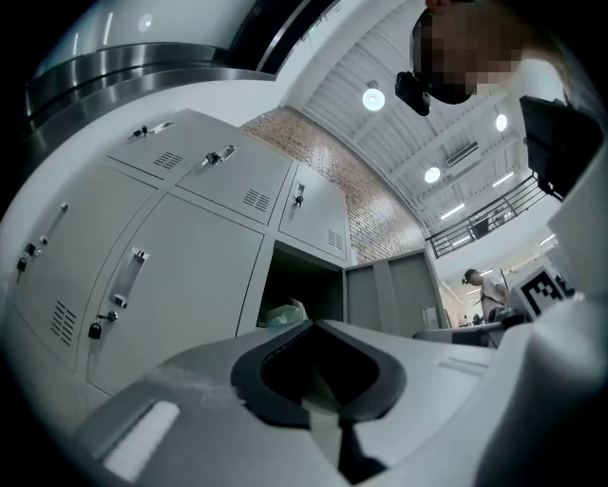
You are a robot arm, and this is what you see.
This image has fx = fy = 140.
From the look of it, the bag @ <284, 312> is 0.38 m from the camera.
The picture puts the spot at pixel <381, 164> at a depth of 3.67 m.
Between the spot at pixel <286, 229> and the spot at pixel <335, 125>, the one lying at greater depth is the spot at pixel <335, 125>.
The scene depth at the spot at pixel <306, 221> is 0.46 m.
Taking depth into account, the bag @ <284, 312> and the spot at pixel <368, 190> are 2.49 m apart.
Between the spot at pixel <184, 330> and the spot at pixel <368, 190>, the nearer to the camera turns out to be the spot at pixel <184, 330>.
